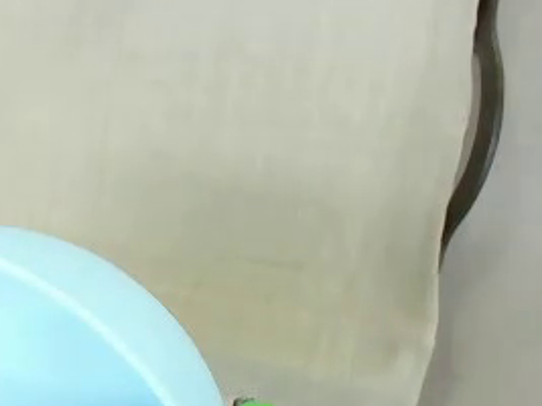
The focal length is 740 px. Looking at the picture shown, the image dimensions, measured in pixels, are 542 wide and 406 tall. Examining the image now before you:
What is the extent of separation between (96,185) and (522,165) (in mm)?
241

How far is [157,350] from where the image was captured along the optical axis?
12.4 centimetres

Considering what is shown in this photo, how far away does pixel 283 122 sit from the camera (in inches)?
15.75

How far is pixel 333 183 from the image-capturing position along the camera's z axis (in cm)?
39.8

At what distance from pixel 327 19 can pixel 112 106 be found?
0.430 ft

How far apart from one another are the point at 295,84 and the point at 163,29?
0.267 feet

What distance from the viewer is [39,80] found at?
421 mm

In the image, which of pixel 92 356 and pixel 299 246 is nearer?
pixel 92 356

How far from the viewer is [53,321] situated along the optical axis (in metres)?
0.150

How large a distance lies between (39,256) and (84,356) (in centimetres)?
3.6

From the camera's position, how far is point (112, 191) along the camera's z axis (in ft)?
1.369

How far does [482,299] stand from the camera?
0.398m

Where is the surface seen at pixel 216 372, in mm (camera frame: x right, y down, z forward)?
(-32, 99, 423)

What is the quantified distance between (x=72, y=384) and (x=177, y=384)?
0.152ft

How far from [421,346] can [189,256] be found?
0.137m

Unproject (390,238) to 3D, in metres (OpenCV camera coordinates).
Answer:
(0.064, 0.019, 0.392)

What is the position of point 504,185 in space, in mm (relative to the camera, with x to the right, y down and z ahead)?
(128, -11, 391)

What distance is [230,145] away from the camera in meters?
0.405

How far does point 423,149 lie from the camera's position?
387mm
